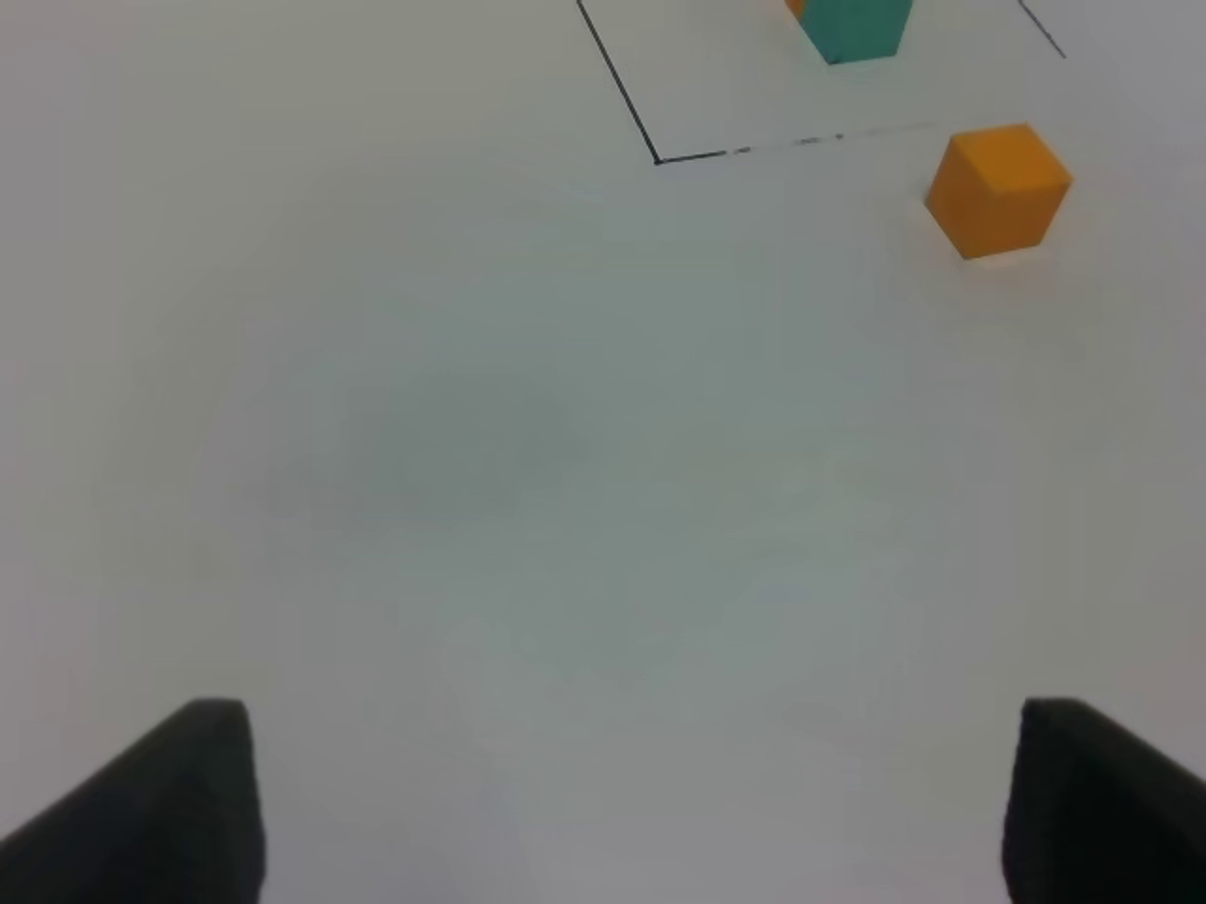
Q: For my lab report, what is the width of the orange cube? Give it in centimeters. Digits only.
A: 6.4
Q: What's the range from the camera to the orange cube? Give it in centimeters. Digits only.
A: 47.2
